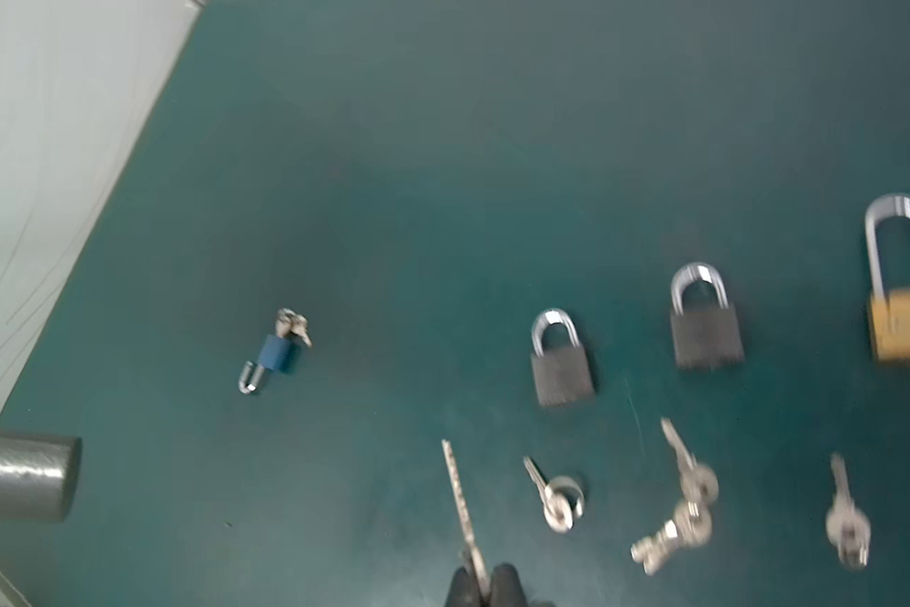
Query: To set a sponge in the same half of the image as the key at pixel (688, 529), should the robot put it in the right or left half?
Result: right
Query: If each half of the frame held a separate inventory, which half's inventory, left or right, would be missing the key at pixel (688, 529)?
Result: left
